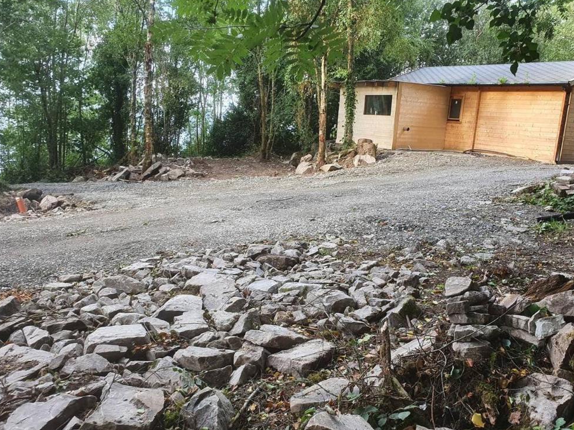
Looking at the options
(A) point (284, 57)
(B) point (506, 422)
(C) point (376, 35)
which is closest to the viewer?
(A) point (284, 57)

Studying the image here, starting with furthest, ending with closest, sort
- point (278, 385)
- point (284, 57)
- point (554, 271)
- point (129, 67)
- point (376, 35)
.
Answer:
point (129, 67)
point (376, 35)
point (554, 271)
point (278, 385)
point (284, 57)

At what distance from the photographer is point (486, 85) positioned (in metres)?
17.5

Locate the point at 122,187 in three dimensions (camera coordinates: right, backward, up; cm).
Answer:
(-504, -1410, 85)

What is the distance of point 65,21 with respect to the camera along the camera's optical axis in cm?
2076

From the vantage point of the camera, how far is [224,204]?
945cm

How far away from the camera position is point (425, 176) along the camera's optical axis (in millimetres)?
12652

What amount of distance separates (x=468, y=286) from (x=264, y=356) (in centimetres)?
137

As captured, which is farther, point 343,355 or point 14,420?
point 343,355

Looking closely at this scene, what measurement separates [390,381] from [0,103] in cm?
1963

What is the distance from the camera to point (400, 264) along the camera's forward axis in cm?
482

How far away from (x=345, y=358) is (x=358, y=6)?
1543 cm

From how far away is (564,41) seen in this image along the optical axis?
2482 cm

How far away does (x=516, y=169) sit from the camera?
1348cm

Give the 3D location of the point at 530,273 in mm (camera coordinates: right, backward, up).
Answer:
(2314, -4262, -553)

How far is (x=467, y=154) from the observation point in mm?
17598

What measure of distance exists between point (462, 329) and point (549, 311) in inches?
23.3

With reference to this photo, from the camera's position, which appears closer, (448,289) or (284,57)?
(284,57)

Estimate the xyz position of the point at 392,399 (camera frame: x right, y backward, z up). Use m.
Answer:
(0.52, -2.22, -0.91)

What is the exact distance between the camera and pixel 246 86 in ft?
80.3

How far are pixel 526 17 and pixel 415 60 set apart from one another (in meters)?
25.3

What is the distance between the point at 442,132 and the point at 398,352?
60.3ft

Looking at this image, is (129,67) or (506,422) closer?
(506,422)
